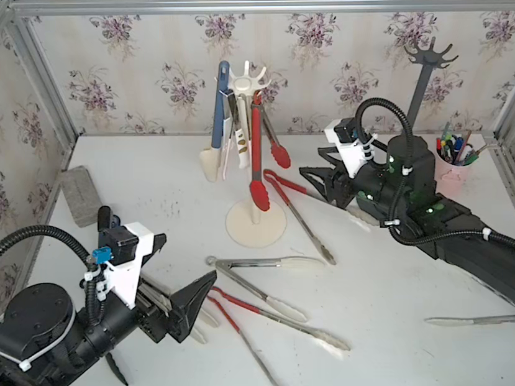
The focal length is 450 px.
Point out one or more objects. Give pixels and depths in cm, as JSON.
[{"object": "blue handled cream tongs", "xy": [209, 158], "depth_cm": 86.7}, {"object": "red tipped steel tongs", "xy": [259, 120], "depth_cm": 76.4}, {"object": "black tipped steel tongs", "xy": [111, 360], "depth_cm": 82.6}, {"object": "white utensil rack stand", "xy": [264, 228], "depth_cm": 104.3}, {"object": "grey stone block", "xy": [84, 201], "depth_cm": 105.1}]
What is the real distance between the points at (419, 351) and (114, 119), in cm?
93.6
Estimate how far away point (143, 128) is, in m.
1.25
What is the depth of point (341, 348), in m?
0.86
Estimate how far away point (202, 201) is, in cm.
109.2
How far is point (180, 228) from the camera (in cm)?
104.4
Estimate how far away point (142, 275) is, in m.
0.96
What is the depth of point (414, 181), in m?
0.64
